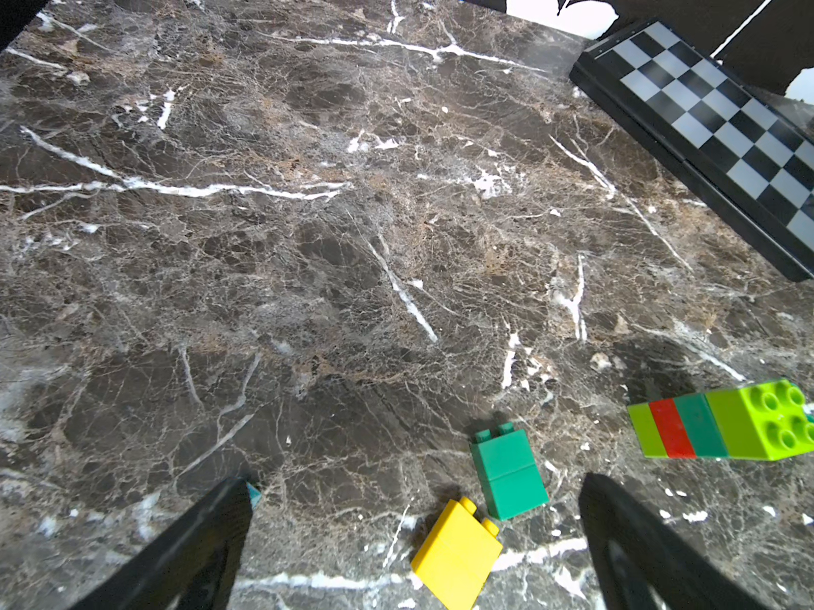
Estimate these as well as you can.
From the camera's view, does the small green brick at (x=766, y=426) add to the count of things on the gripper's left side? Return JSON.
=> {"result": "no"}
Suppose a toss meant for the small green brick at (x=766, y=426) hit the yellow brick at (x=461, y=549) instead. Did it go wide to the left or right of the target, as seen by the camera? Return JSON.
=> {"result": "left"}
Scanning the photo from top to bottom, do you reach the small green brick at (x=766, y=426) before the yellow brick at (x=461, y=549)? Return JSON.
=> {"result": "yes"}
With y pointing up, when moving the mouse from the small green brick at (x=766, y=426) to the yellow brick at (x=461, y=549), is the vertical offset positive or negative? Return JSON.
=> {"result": "negative"}
